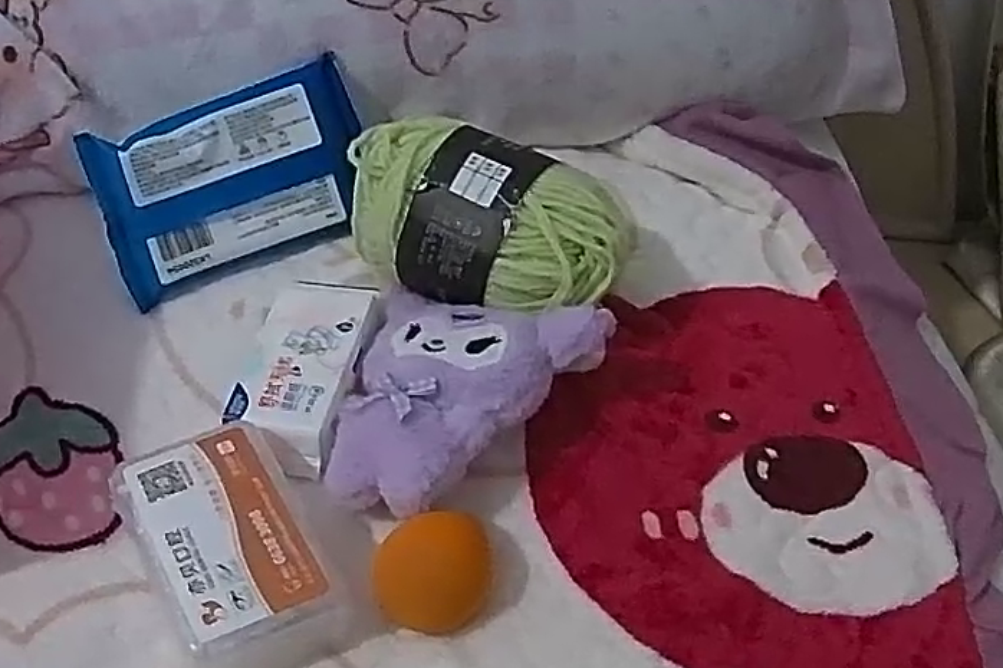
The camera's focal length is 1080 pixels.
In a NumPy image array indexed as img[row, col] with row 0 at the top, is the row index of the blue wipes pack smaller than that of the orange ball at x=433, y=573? yes
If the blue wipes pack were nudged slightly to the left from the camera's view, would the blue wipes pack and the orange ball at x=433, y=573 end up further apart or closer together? further apart
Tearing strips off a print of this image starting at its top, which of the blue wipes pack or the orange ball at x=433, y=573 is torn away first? the blue wipes pack
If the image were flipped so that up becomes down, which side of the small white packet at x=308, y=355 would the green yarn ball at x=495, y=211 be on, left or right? right
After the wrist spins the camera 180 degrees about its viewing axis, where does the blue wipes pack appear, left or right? right
